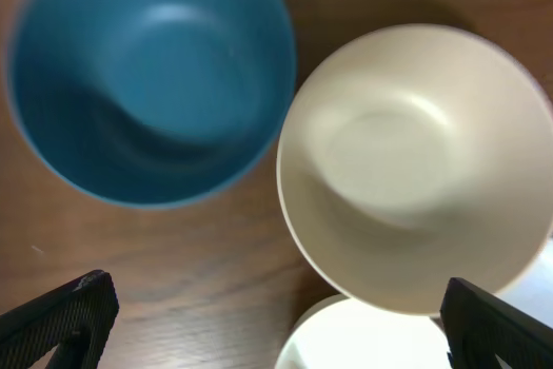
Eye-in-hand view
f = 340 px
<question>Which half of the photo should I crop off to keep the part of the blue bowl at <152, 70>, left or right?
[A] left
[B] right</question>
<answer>B</answer>
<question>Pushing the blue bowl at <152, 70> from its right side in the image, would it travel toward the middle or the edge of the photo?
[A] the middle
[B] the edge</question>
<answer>B</answer>
